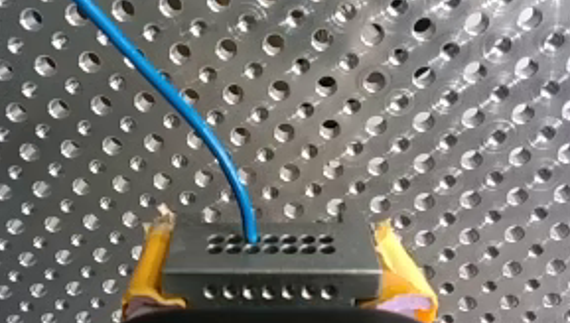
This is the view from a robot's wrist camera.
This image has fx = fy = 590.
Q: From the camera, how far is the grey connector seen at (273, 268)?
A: about 10.7 centimetres
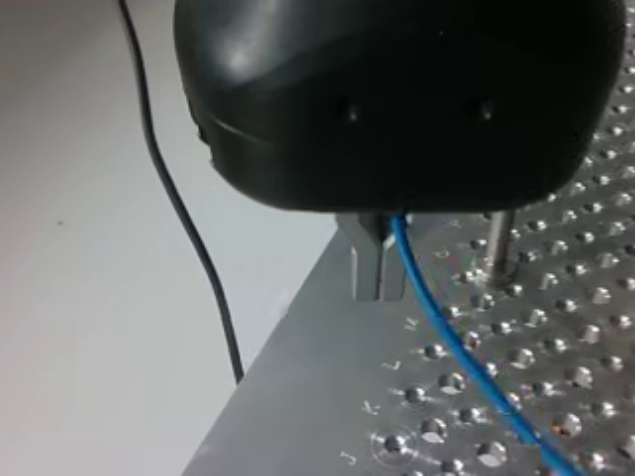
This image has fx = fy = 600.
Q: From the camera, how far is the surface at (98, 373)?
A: about 104.4 centimetres
